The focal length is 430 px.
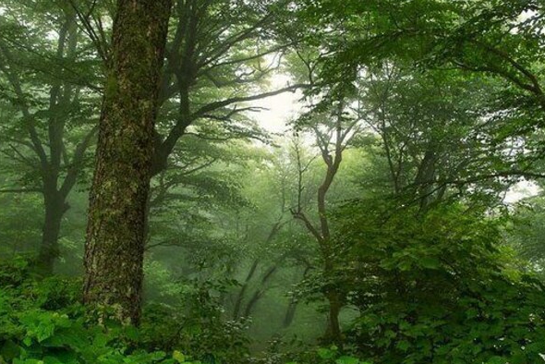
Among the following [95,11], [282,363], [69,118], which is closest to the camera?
[282,363]

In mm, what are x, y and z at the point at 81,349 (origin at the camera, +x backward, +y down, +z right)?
(-2312, 897, -1010)

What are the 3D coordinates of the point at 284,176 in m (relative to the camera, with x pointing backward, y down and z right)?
(-28.01, -0.29, 0.81)

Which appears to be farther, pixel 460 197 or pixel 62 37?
pixel 62 37

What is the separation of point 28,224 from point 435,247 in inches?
826

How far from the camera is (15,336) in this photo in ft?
7.06

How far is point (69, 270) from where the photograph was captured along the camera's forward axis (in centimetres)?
2401

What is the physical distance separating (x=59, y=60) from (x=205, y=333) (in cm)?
959

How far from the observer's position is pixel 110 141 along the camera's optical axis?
14.1ft

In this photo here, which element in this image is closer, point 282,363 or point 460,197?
point 282,363

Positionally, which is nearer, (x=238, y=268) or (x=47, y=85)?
(x=47, y=85)

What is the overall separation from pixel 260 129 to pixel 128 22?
11.1 m

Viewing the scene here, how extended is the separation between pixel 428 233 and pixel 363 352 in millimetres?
1637

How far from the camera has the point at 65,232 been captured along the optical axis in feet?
75.0

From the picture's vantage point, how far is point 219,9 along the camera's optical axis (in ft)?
38.6

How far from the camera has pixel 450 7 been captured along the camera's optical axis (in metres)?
5.15

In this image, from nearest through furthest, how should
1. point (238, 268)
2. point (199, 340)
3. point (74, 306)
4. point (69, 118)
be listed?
1. point (74, 306)
2. point (199, 340)
3. point (69, 118)
4. point (238, 268)

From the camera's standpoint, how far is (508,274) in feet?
16.8

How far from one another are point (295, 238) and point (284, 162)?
1207cm

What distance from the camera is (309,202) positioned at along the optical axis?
88.6 feet

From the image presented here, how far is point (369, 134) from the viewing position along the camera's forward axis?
15816mm

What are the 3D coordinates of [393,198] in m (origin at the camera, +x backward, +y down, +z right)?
(-5.65, 0.22, 1.63)

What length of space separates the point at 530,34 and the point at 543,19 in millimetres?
239
